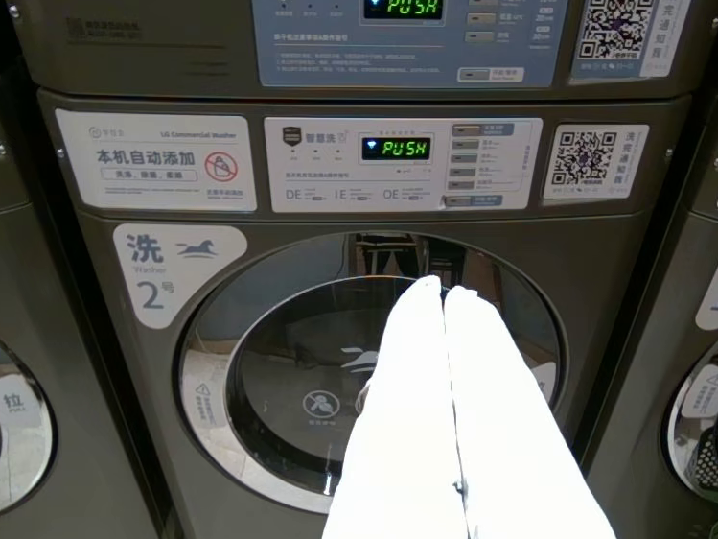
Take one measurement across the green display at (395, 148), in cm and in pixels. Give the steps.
Actual size ≈ 7.0 cm
Edges: (362, 148), (430, 148)
Size in pixels = 430 - 362 = 68 px
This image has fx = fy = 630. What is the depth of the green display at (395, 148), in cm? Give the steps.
Distance = focal length * actual size / size in pixels = 630 * 7.0 / 68 = 64.9 cm
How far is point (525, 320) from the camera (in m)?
0.82
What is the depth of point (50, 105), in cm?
61.2
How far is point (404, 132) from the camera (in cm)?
63.4
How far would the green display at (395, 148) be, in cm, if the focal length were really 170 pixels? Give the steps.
Distance = focal length * actual size / size in pixels = 170 * 7.0 / 68 = 17.5 cm
